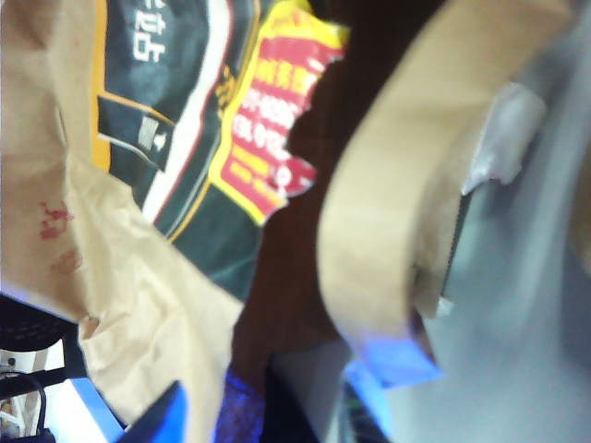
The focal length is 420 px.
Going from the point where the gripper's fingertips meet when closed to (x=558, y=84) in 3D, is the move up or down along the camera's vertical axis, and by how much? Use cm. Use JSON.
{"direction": "up", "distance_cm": 8.4}

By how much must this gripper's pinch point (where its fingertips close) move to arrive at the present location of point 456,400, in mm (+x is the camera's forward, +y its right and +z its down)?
(64, 68, 31)

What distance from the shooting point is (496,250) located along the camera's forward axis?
0.155m

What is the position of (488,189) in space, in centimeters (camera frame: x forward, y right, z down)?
(16.0, 7.1, -1.2)

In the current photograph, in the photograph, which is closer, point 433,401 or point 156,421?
point 156,421

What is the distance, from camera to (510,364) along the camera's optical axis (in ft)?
0.484

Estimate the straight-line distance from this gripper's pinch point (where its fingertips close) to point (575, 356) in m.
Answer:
0.104

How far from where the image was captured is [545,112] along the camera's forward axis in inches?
5.85

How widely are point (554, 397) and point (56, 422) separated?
1.694 feet

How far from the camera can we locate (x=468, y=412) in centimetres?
15.6

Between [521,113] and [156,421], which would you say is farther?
[521,113]

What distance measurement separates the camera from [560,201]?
142 mm

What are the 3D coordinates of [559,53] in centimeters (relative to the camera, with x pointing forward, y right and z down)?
(14.7, 9.0, -5.9)

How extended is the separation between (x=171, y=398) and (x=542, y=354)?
0.120 metres

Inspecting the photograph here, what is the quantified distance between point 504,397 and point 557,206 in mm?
69

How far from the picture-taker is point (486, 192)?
0.160 meters

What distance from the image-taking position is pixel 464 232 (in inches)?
6.46

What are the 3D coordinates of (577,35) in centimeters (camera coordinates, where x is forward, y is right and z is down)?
(14.3, 9.5, -6.3)

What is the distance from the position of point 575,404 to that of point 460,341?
0.133 feet

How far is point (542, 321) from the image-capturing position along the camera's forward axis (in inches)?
5.59

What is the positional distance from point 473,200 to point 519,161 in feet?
0.070

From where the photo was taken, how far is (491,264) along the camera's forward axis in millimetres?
156

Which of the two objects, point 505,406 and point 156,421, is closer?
point 156,421

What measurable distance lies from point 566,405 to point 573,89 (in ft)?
0.342
